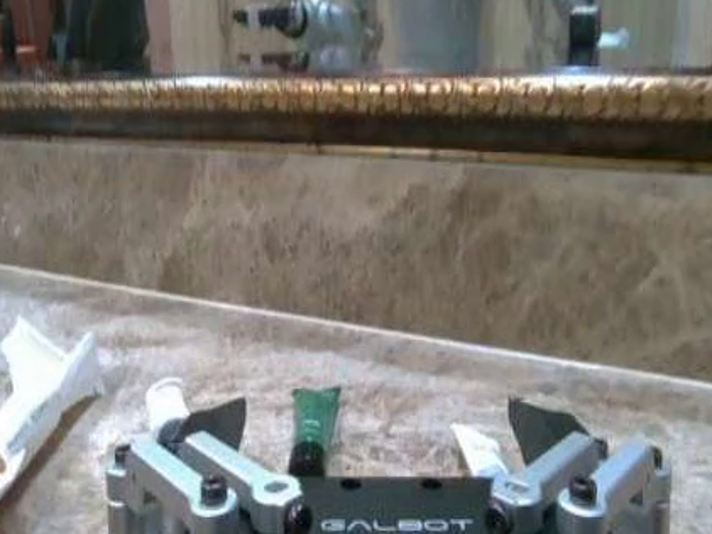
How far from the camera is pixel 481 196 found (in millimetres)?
461

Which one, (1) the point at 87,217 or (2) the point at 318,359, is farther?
(1) the point at 87,217

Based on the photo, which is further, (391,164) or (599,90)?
(391,164)

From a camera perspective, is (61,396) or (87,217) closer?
(61,396)

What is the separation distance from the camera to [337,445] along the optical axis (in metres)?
0.39

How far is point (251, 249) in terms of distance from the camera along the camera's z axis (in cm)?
55.6

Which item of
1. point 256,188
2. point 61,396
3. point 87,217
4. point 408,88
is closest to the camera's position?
point 61,396

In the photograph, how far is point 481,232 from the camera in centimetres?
46.8

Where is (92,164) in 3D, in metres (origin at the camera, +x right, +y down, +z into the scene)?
(-0.298, -0.086, 0.610)

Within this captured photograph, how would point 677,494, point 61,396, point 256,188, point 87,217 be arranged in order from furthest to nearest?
point 87,217
point 256,188
point 61,396
point 677,494

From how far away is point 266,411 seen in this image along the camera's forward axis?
42.3cm

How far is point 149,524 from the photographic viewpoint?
6.33 inches

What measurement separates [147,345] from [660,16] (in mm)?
2476

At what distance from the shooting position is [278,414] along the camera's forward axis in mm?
420

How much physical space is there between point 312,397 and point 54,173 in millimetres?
420

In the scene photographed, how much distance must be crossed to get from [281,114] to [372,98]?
0.09 metres

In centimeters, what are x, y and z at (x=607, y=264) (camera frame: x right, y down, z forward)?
(19.9, -0.2, 43.6)

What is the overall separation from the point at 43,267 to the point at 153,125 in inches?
9.28

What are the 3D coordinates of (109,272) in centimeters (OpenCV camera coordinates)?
(-28.8, 0.5, 63.4)

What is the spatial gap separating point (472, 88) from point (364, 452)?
0.736ft

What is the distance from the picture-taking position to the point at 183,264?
23.30 inches

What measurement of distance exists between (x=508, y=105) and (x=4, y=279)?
0.61 m

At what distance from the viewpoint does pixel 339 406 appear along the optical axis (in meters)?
0.42
